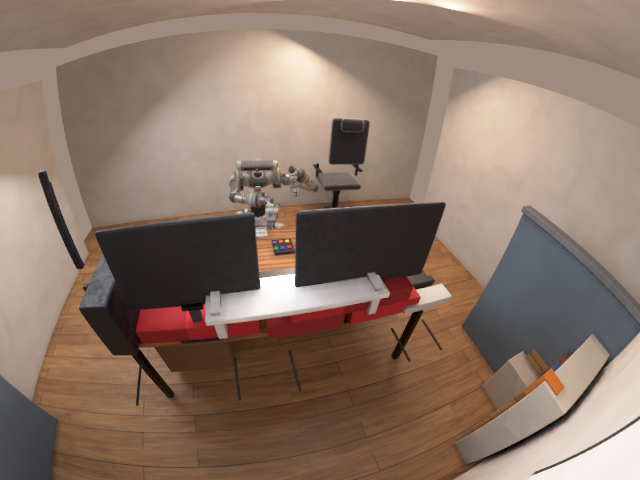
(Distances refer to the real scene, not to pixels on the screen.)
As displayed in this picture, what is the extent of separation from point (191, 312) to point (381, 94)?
373.5 centimetres

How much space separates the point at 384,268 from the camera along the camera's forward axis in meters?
1.501

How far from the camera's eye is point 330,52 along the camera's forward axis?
9.926 feet

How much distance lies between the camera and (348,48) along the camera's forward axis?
303.9 centimetres

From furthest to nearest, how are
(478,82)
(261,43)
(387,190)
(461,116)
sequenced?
(387,190), (461,116), (261,43), (478,82)

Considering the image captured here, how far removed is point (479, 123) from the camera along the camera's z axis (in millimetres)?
2668

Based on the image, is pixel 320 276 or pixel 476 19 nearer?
pixel 320 276

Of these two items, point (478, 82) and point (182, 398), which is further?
point (478, 82)

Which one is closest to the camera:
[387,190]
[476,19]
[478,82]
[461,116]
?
[476,19]

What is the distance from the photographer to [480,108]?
2592 millimetres

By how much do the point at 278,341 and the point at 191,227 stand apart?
5.037 ft

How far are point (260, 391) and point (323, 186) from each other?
2.645 metres

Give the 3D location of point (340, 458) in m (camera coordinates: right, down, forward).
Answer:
(0.141, 1.501, 1.453)

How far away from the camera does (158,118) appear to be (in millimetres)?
2893

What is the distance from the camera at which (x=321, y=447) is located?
59.79 inches

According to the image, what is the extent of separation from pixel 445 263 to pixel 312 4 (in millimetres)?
3577

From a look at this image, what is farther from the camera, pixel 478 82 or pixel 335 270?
pixel 478 82

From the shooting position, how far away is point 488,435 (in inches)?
46.84

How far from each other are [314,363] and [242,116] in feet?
9.999

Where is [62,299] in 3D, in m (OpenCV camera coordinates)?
(-2.984, 0.690, 2.109)

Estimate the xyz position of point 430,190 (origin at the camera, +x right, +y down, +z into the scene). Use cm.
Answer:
(165.6, -74.2, 382.1)

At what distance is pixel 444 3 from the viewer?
154.0cm

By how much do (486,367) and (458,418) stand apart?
638 millimetres
